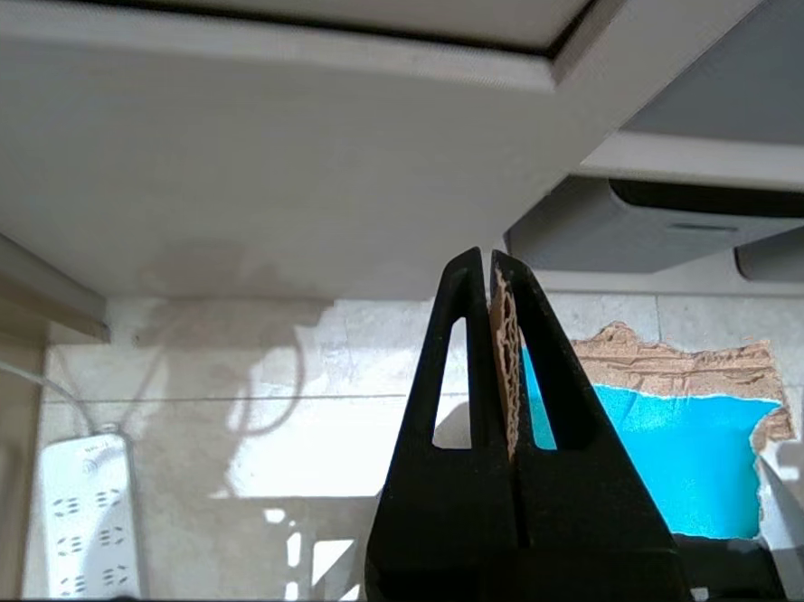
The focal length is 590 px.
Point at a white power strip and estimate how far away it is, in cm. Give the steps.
Location: (87, 505)
Endpoints: (42, 519), (134, 512)
Apparent span = sqrt((134 - 42)**2 + (519 - 512)**2) = 92 px
Physical span ~ 10.0 cm
Distance = focal length * physical span / apparent span = 590 * 10.0 / 92 = 64.1 cm
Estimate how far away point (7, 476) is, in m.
0.636
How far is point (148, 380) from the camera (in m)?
0.742
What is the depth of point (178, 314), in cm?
76.0
